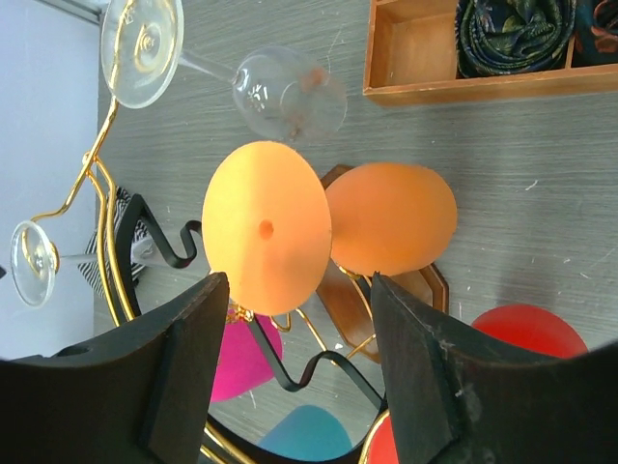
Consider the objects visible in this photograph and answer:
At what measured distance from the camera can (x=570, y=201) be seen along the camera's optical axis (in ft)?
1.076

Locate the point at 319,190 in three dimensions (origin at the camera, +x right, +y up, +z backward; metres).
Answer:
(0.006, 0.018, -0.148)

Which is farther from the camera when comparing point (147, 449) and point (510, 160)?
point (510, 160)

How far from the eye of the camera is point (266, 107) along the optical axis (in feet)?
0.896

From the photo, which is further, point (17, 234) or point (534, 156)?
point (534, 156)

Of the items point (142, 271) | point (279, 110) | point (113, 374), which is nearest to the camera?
point (113, 374)

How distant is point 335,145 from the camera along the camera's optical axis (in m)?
0.456

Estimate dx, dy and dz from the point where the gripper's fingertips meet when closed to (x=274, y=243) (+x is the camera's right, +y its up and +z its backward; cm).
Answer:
(-1.0, 1.5, -1.5)

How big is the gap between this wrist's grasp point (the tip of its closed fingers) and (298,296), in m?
0.010

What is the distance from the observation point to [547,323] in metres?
0.225

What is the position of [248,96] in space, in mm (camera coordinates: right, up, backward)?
(-39, 99, -268)

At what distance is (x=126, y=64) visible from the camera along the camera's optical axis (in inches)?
8.16

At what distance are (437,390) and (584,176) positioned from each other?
1.103 ft

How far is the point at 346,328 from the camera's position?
44.7 centimetres

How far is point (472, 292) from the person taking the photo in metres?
0.375

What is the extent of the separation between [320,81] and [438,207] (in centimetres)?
13.7

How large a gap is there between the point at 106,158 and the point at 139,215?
583mm

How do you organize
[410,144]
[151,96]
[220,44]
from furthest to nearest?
[220,44]
[410,144]
[151,96]

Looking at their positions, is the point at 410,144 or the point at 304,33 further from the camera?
the point at 304,33

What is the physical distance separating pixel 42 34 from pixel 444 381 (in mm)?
930

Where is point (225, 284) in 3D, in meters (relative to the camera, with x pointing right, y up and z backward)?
(-0.029, -0.018, -0.142)

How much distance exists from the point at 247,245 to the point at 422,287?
0.871 ft

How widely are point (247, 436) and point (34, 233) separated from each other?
41.4cm

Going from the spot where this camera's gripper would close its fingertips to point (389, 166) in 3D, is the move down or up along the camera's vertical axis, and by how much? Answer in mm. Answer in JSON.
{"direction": "up", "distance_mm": 61}

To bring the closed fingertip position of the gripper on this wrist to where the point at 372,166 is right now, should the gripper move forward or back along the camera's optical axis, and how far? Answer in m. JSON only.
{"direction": "forward", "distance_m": 0.089}

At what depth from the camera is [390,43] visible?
40.3 centimetres

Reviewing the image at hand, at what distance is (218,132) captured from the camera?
1.863 feet
